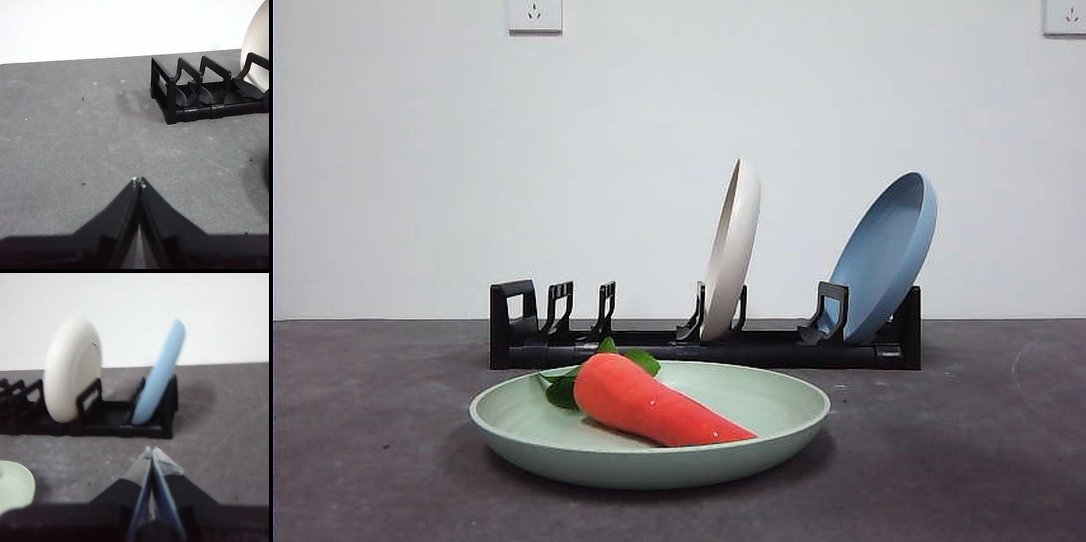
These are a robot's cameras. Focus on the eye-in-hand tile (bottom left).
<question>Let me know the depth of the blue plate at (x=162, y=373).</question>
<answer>Maybe 35.7 centimeters.</answer>
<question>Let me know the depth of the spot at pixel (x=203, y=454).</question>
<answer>Maybe 38.5 centimeters.</answer>
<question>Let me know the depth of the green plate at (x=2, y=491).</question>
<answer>Maybe 37.4 centimeters.</answer>
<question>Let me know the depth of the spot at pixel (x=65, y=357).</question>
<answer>Maybe 39.5 centimeters.</answer>
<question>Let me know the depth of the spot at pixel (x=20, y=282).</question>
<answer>Maybe 77.4 centimeters.</answer>
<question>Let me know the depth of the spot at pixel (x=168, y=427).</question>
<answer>Maybe 42.6 centimeters.</answer>
